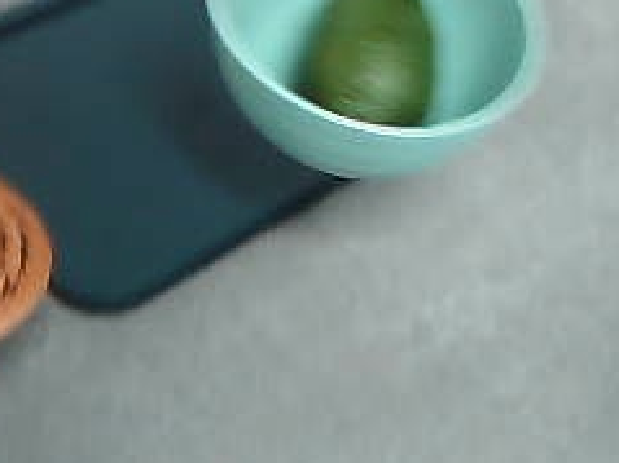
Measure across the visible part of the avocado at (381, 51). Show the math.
Actual size: about 5.3 cm
Edge pixels: (309, 51), (433, 51)
Size in the image = 433 - 309 = 124 px
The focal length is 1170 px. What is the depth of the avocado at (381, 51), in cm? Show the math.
Depth = focal length * actual size / size in the image = 1170 * 5.3 / 124 = 50.0 cm
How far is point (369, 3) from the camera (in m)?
0.508
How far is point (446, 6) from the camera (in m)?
0.525
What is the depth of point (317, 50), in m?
0.506
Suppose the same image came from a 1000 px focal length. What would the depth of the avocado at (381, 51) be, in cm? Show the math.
Depth = focal length * actual size / size in the image = 1000 * 5.3 / 124 = 42.7 cm
